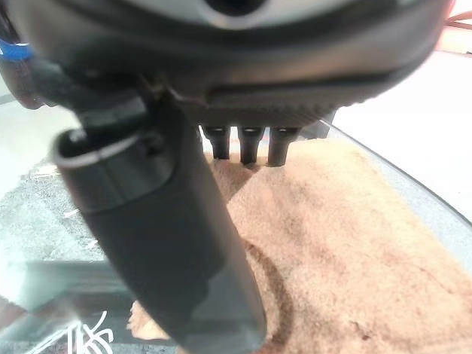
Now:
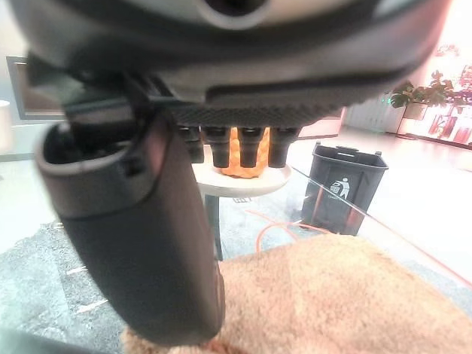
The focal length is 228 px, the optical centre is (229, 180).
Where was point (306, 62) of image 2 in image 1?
on the gripper
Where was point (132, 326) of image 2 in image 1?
on the gripper
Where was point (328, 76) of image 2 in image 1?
on the gripper
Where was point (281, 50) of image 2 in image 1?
on the gripper
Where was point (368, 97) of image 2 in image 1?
on the gripper
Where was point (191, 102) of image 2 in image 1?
on the gripper
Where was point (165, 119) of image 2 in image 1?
on the gripper
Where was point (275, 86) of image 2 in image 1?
on the gripper
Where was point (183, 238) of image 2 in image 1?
on the gripper
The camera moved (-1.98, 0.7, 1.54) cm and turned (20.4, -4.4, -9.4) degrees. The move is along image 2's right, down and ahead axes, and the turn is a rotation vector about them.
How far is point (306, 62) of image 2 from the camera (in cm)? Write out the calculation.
In image 1: it moves with the camera, so can't triangulate
Estimated depth ≈ 4.5 cm
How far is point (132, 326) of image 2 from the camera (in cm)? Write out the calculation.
In image 1: it moves with the camera, so can't triangulate
Estimated depth ≈ 6.2 cm
